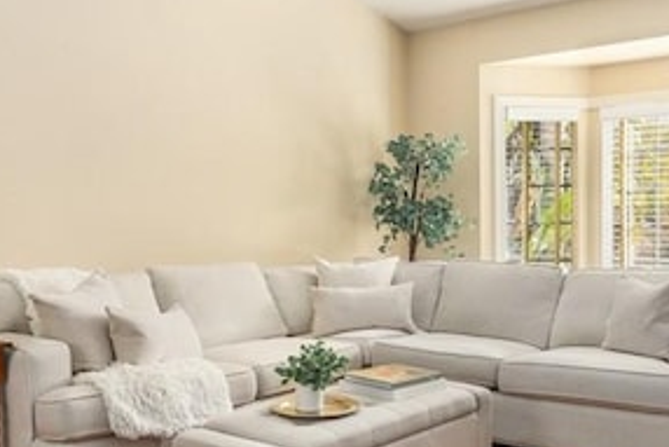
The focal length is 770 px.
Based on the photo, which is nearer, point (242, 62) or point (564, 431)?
point (564, 431)

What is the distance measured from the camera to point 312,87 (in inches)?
227

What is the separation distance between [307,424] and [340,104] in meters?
3.62

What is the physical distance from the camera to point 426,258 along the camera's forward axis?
21.1ft

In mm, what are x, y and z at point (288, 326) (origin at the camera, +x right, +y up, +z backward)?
(-277, -653, -4907)

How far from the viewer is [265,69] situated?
214 inches

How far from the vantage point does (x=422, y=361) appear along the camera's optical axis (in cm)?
425

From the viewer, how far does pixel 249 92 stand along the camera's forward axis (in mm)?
5329

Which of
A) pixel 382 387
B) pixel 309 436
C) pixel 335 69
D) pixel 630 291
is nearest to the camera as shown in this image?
pixel 309 436

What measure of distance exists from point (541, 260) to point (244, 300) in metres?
2.73

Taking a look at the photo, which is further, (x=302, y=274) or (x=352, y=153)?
(x=352, y=153)

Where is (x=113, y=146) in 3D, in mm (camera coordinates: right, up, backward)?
(-1271, 449, -4562)

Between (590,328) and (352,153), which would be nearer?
(590,328)

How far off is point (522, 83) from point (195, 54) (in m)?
2.66

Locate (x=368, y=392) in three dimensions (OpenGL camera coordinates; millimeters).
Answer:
(152, -719, -3277)

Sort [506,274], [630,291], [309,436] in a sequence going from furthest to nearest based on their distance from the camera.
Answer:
[506,274] → [630,291] → [309,436]

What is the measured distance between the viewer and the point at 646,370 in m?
3.45

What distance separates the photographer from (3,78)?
13.4ft

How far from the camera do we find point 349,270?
16.6 ft

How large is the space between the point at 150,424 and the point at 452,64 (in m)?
4.12

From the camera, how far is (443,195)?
6.29 meters

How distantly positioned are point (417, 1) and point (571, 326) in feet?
9.92

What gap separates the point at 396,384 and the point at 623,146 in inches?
144
